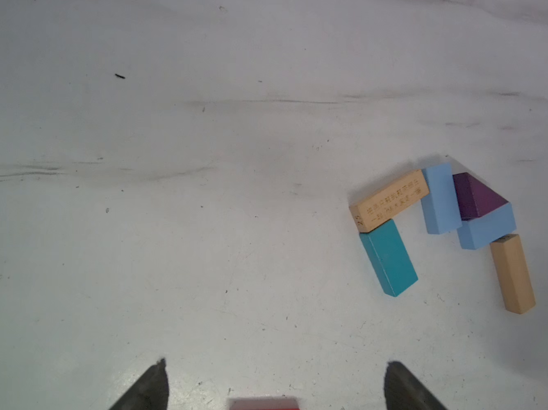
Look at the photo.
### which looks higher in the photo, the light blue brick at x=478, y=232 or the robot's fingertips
the light blue brick at x=478, y=232

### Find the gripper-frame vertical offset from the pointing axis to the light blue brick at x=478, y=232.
down by 3.4 cm

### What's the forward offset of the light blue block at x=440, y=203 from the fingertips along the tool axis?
about 15.9 cm

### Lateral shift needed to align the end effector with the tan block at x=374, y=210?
right by 8.8 cm

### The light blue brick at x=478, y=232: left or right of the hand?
right

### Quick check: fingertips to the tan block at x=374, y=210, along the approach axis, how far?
about 13.5 cm

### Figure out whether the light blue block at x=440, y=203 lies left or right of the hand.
right

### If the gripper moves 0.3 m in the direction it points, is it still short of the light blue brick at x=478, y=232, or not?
nope

